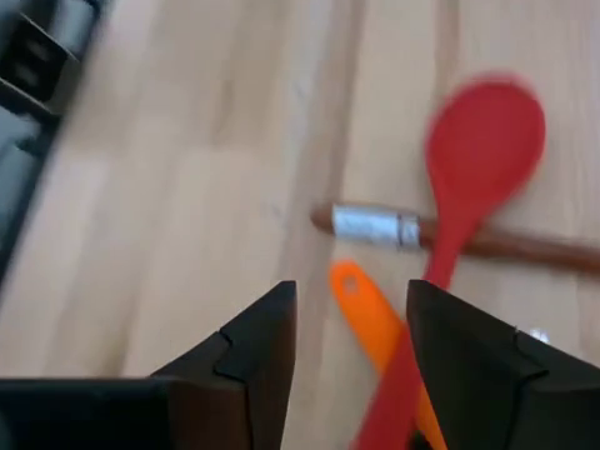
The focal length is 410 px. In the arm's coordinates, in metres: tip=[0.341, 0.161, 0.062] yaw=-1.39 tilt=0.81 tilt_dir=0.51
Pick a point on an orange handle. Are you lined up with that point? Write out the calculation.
Orange handle: at (373, 318)
Spot straight below the gripper: (383, 326)
Offset right in the picture ~ -0.003 m
Offset up in the picture ~ 0.004 m
Picture right, in the arm's axes = (cos(yaw), sin(yaw)) = (cos(-1.39), sin(-1.39)) = (0.180, -0.984)
Picture up, in the arm's axes = (-sin(yaw), cos(yaw)) = (0.984, 0.180)
Move = offset right * picture right + offset up * picture up = -0.003 * (0.180, -0.984) + 0.004 * (0.984, 0.180) = (0.003, 0.004) m
Target = tip + move = (0.341, 0.161) + (0.003, 0.004) = (0.344, 0.165) m
Length of the move = sqrt(0.003**2 + 0.004**2) = 0.005 m
Lined up (within 0.02 m)? 0.005 < 0.02, so yes
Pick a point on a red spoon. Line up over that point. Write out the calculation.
Red spoon: at (489, 129)
Spot straight below the gripper: (383, 326)
Offset right in the picture ~ 0.049 m
Offset up in the picture ~ 0.073 m
Picture right, in the arm's axes = (cos(yaw), sin(yaw)) = (cos(-1.39), sin(-1.39)) = (0.180, -0.984)
Picture up, in the arm's axes = (-sin(yaw), cos(yaw)) = (0.984, 0.180)
Move = offset right * picture right + offset up * picture up = 0.049 * (0.180, -0.984) + 0.073 * (0.984, 0.180) = (0.081, -0.035) m
Target = tip + move = (0.341, 0.161) + (0.081, -0.035) = (0.422, 0.126) m
Length of the move = sqrt(0.081**2 + (-0.035)**2) = 0.088 m
Lined up to begin with (within 0.02 m)? 0.088 >= 0.02, so no
